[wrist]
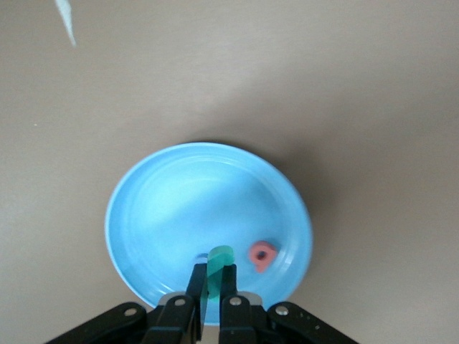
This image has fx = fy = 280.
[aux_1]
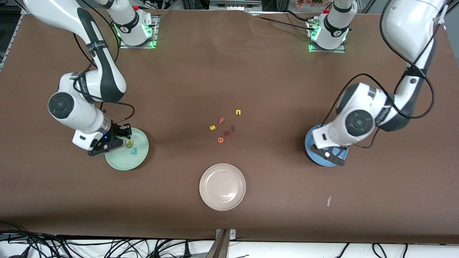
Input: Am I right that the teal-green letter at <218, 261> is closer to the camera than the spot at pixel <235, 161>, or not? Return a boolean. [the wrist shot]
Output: True
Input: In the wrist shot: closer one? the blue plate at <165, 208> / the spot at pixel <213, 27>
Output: The spot at pixel <213, 27>.
